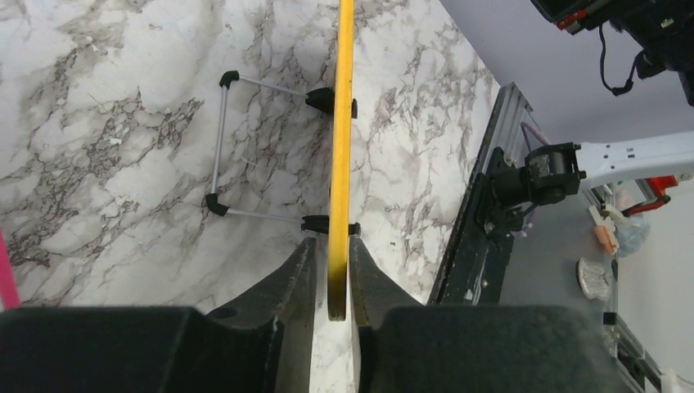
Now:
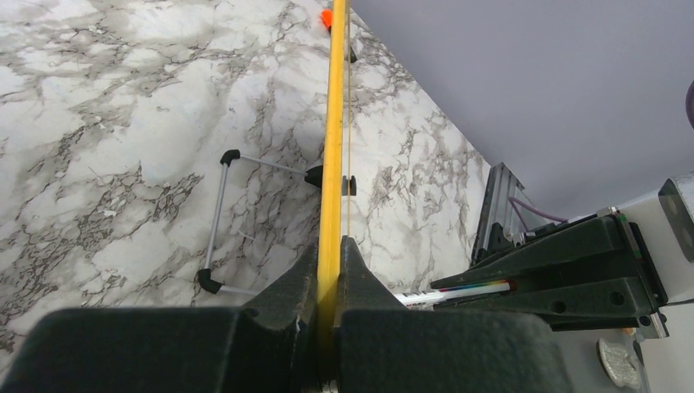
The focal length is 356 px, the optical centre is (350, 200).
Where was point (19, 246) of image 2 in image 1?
[36, 174]
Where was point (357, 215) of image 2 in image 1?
[357, 140]
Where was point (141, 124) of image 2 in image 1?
[134, 45]
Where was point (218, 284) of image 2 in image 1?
[224, 207]
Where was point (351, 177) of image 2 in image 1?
[353, 100]
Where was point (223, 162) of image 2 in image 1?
[222, 84]
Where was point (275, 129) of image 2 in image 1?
[275, 48]
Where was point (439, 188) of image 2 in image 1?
[444, 111]
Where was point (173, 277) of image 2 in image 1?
[181, 202]
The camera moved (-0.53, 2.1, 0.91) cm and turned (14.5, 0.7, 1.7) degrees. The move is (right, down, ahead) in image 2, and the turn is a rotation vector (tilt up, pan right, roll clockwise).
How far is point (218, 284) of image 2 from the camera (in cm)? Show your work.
In image 1: (224, 207)
Lens distortion: small
Without the rotation = (224, 207) rotated by (-14.5, -0.7, -1.7) degrees = (216, 304)
Parallax in y = 304 - 284 = 20 px
Pixels from centre = 304 - 200 = 104 px
Depth = (focal length · move down - pixels from centre · move ahead) / parallax = (356 · 2.1 - 104 · 0.91) / 20 = (747.6 - 94.64) / 20 = 652.96 / 20 = 32.6 cm
